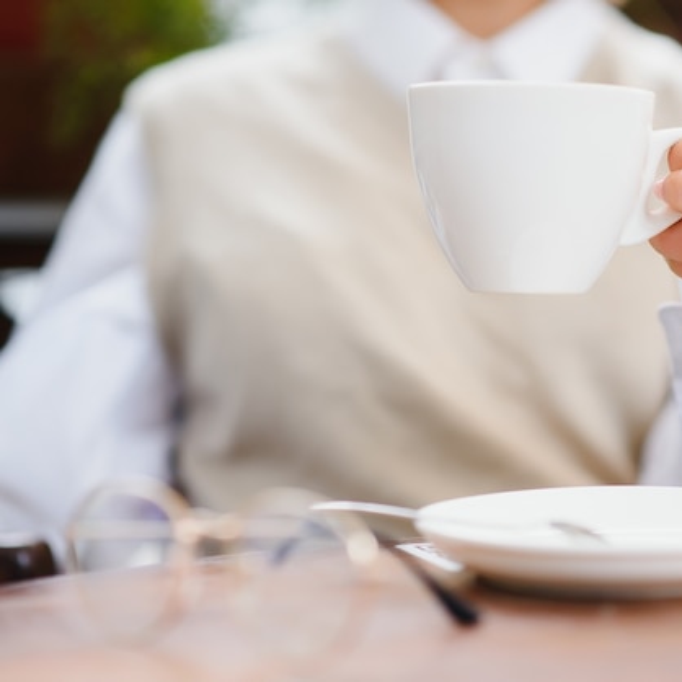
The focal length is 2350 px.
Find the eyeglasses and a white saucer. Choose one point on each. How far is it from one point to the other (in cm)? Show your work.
Eyeglasses: at (232, 560), depth ≈ 81.6 cm
White saucer: at (625, 542), depth ≈ 77.3 cm
Offset across the image ≈ 13.5 cm
Depth offset = 81.6 − 77.3 = 4.3 cm
Straight-line distance = √(offset across the image² + depth offset²) = √(13.5² + 4.3²) = 14.2 cm
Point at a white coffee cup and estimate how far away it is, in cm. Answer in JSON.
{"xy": [539, 178], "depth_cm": 80.7}
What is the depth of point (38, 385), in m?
1.228
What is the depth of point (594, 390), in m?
1.244
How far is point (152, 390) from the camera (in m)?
1.263
